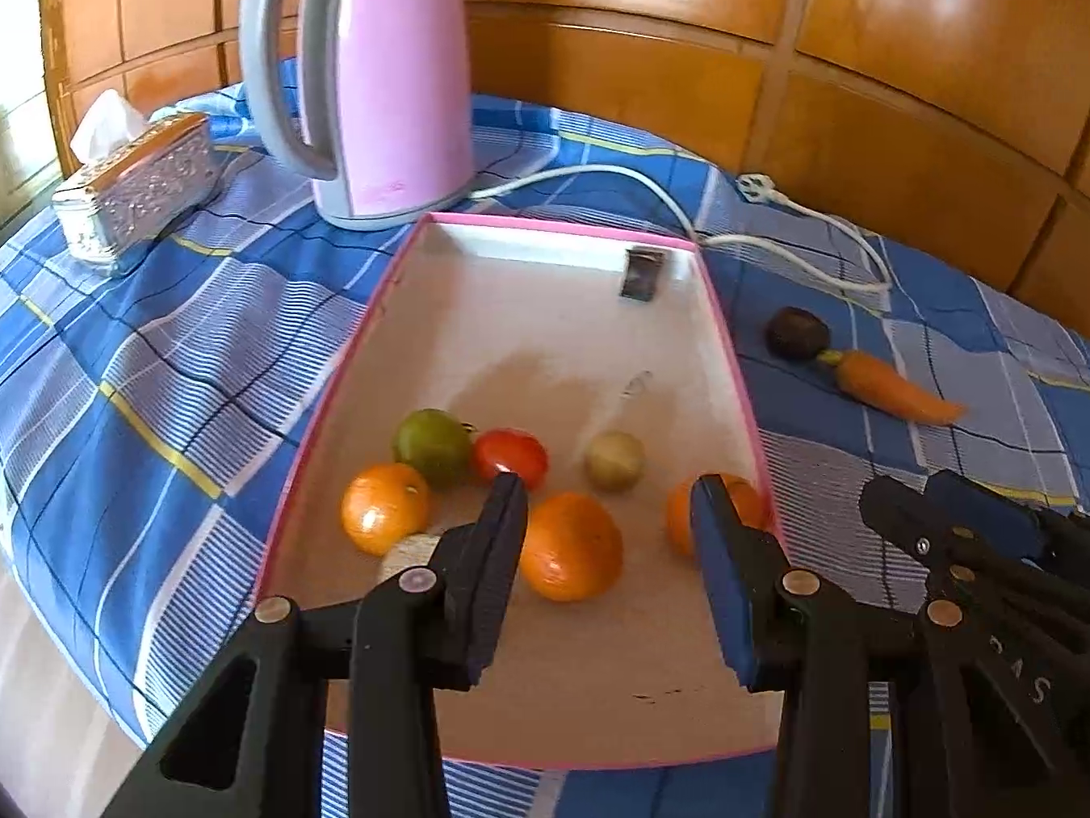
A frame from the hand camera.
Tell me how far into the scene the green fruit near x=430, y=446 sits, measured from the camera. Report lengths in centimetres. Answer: Looks like 18.4 centimetres.
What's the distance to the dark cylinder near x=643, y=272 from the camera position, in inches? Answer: The dark cylinder near x=643, y=272 sits about 11.9 inches away.
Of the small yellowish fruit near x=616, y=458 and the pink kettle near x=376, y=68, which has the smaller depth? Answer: The small yellowish fruit.
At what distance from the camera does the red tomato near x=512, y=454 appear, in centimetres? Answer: It's 19.5 centimetres away.
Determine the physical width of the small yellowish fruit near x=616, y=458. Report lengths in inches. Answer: Best guess: 1.0 inches.
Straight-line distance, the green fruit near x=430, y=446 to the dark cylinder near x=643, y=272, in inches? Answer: Approximately 6.8 inches.
